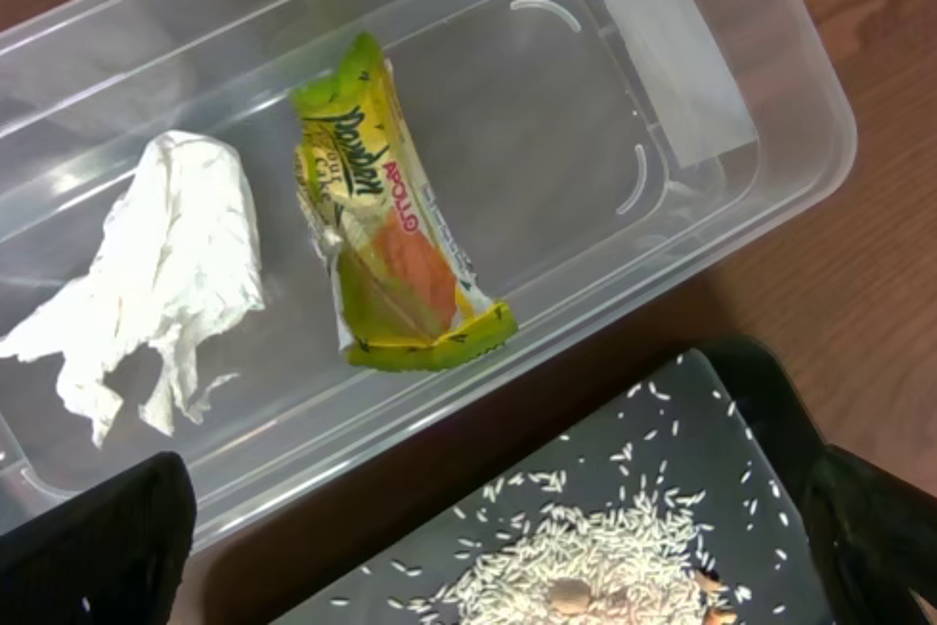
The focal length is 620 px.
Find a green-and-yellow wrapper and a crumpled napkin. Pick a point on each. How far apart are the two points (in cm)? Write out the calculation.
Green-and-yellow wrapper: at (381, 215), depth ≈ 20.5 cm
Crumpled napkin: at (167, 291), depth ≈ 21.4 cm
Offset in the image plane ≈ 8.0 cm
Depth offset = 21.4 − 20.5 = 0.9 cm
Total distance = √(offset in the image plane² + depth offset²) = √(8.0² + 0.9²) = 8.1 cm
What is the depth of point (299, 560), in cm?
25.9
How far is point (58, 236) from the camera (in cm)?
24.5
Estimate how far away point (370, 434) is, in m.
0.254
